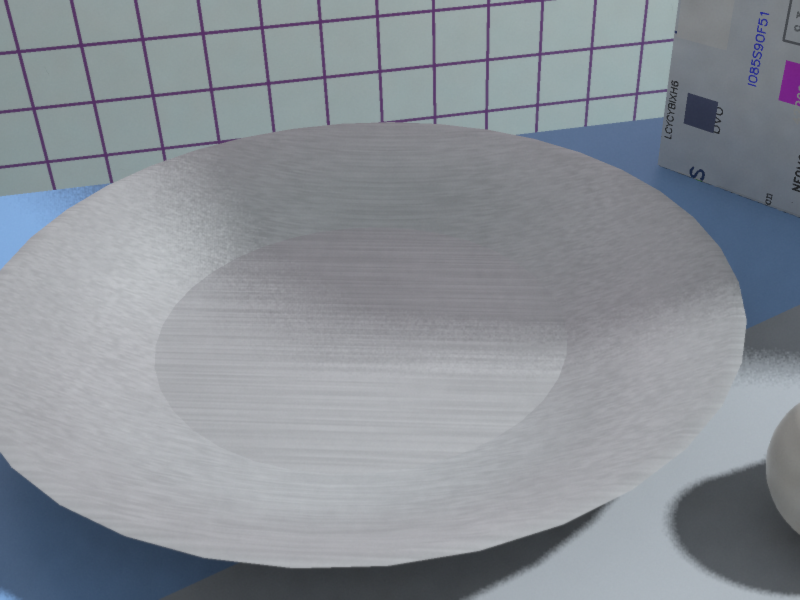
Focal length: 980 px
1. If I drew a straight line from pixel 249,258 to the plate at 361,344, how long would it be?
59 millimetres
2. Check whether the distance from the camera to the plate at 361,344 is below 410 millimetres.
yes
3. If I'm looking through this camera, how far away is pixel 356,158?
335 millimetres
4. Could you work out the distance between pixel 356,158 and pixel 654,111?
348 millimetres
